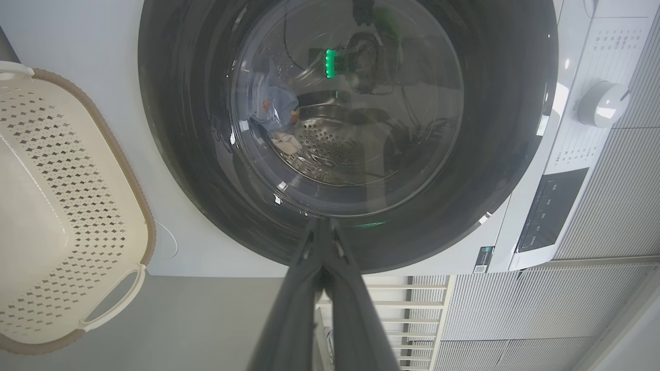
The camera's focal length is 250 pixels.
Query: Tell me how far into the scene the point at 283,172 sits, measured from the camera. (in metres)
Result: ~0.386 metres.
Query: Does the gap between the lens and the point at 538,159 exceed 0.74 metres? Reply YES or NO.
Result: NO.
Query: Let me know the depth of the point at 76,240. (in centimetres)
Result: ~38.0 centimetres.
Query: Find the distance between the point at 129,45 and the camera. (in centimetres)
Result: ~29.3 centimetres.
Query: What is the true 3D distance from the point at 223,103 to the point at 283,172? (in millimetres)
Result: ~127 millimetres.
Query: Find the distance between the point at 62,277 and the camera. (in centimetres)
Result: ~33.6 centimetres.
